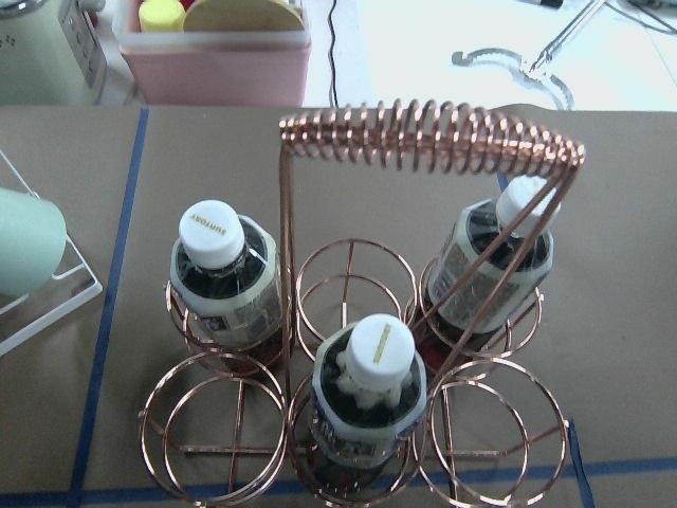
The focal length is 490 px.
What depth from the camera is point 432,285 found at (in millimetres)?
350

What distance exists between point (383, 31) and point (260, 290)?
0.679 meters

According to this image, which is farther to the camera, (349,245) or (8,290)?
(349,245)

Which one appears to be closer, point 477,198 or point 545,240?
point 545,240

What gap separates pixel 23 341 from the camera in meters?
0.425

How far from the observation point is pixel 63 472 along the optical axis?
378 mm

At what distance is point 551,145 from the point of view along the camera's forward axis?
14.4 cm

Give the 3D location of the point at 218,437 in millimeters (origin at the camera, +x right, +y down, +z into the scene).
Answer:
(-97, 146, 398)

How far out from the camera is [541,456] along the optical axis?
1.338ft

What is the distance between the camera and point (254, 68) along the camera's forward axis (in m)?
0.638

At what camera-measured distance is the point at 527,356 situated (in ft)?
1.478

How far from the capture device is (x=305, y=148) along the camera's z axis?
14.3 centimetres

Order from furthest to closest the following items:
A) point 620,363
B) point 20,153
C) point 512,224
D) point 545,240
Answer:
point 20,153, point 620,363, point 545,240, point 512,224

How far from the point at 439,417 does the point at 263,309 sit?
207 mm

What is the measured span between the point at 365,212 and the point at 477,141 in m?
0.377

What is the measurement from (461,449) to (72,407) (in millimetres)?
321

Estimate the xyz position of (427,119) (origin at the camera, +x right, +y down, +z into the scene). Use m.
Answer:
(0.026, -0.040, 0.142)

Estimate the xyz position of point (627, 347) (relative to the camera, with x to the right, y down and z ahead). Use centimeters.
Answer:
(27.1, 8.5, 46.1)

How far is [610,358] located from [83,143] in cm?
57.7

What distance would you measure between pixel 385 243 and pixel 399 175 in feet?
0.298

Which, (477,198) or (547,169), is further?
(477,198)

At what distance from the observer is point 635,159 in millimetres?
577

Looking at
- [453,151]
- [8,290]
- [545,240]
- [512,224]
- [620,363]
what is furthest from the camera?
[620,363]
